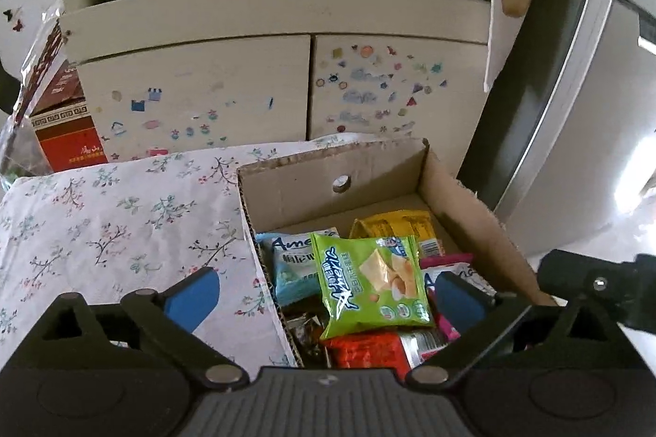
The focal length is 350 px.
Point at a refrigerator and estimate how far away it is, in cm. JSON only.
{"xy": [611, 57], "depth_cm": 31.6}
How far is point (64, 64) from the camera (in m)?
0.575
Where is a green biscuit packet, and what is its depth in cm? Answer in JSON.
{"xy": [369, 279], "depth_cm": 21.0}
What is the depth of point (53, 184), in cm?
34.1
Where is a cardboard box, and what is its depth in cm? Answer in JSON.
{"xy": [288, 194], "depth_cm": 29.6}
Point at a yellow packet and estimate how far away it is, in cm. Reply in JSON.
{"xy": [403, 222], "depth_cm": 29.4}
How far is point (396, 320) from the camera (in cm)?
19.8
